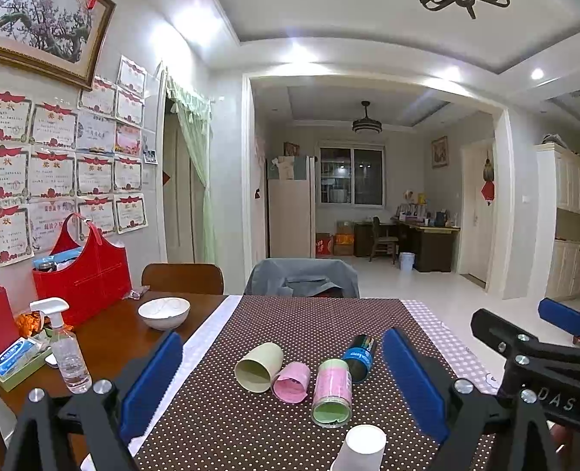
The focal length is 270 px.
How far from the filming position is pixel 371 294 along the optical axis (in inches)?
117.45

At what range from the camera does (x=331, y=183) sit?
5.280 meters

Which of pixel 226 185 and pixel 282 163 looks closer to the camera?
pixel 226 185

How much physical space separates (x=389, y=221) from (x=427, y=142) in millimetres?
1881

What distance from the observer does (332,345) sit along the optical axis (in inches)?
25.13

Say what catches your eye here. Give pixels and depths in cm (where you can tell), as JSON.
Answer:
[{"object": "cream cup", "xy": [259, 366]}, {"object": "dark blue can", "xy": [360, 356], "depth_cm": 48.3}, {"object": "red bag", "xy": [84, 274], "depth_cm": 71.1}, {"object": "pink cup", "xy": [292, 381], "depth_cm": 43.5}, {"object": "white bowl", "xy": [164, 313]}, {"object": "white paper cup", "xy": [359, 457], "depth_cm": 22.8}]

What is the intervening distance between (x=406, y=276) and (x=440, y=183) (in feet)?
6.559

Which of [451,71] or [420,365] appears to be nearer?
[420,365]

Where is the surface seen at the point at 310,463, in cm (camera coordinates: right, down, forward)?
(3.4, 33.0, 28.2)

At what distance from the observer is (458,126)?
353.3cm

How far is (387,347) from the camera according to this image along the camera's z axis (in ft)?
0.348

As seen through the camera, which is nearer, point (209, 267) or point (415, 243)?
point (209, 267)

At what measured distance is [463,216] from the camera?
3.551 meters

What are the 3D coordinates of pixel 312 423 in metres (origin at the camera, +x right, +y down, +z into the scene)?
(0.042, 0.319, 0.369)

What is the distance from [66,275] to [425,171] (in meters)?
5.678

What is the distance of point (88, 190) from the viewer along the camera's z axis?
37.37 inches

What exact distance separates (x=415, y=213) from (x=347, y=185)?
1506 mm

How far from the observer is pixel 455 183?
12.378 ft
